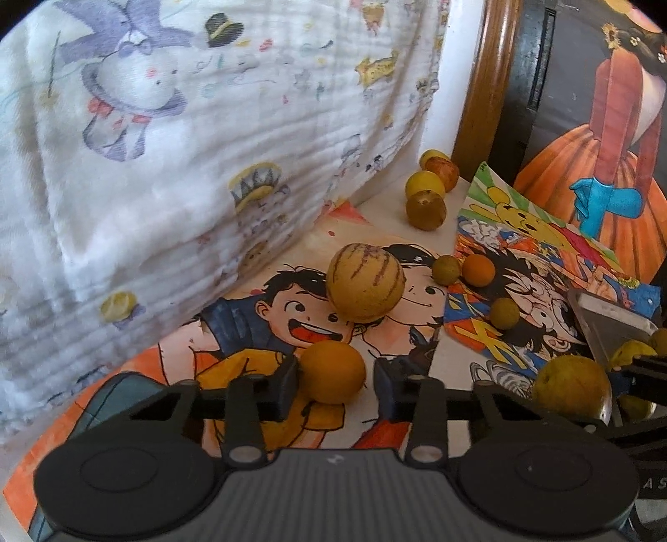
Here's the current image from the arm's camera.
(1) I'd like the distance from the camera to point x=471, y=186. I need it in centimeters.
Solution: About 51.0 centimeters.
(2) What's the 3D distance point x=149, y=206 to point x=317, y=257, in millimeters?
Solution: They're about 173 millimeters apart.
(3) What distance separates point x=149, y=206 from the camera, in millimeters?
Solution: Looks like 88 millimeters.
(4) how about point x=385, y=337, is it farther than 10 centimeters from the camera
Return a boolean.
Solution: true
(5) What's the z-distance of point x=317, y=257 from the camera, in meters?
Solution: Approximately 0.254 meters.
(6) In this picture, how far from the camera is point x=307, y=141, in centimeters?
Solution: 15.4 centimeters or so.
